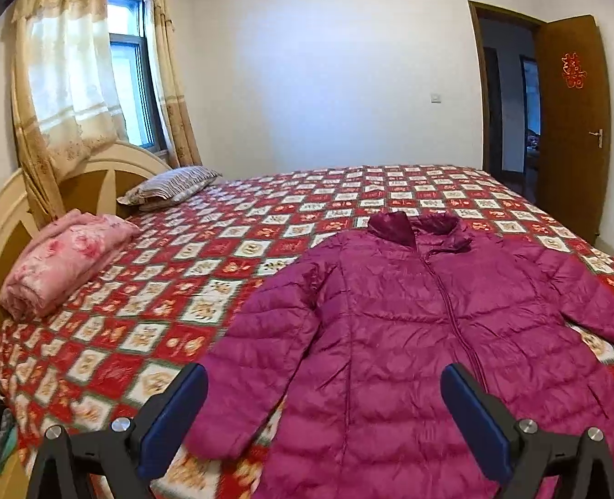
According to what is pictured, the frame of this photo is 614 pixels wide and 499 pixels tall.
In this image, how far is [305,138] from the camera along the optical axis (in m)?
2.32

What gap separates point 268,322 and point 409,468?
26.6cm

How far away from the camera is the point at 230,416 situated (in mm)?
269

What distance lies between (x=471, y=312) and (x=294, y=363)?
10.09 inches

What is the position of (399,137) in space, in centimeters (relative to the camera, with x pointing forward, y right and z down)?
(219.2, 77.4, -98.1)

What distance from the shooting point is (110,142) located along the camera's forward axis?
1.25m

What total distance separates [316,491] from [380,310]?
0.812ft

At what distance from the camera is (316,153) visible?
236.2 cm

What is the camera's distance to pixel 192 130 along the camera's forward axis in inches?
76.45

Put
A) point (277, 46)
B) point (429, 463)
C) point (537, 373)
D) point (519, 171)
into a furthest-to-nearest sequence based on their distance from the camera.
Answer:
point (519, 171) → point (277, 46) → point (537, 373) → point (429, 463)

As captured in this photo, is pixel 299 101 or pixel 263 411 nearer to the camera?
pixel 263 411

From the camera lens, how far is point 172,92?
1694 millimetres

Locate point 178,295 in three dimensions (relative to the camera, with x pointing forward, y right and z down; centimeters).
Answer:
(54.5, -27.1, 9.1)

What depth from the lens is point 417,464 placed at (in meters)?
0.18

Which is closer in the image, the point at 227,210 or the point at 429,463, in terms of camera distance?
the point at 429,463

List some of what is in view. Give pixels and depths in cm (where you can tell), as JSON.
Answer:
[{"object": "magenta quilted puffer jacket", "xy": [412, 348], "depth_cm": 30.8}, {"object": "striped pillow", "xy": [174, 188], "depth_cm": 140.7}, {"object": "folded pink blanket", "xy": [65, 261]}, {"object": "brown door", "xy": [572, 124]}]

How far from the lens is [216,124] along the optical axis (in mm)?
2329

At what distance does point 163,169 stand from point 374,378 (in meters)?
1.98
